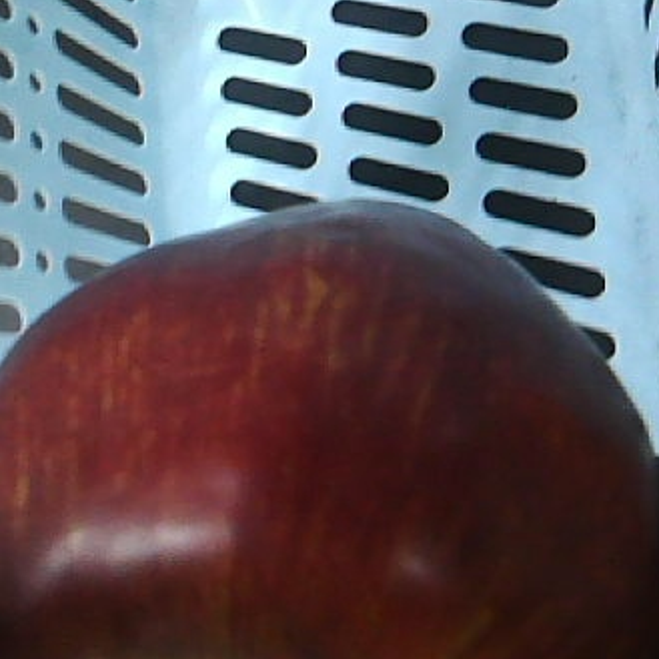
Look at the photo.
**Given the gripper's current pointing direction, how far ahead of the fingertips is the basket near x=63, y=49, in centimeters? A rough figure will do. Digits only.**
17

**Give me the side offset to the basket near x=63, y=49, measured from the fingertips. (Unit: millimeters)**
left by 67

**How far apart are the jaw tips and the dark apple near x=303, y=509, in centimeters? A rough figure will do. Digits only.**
4

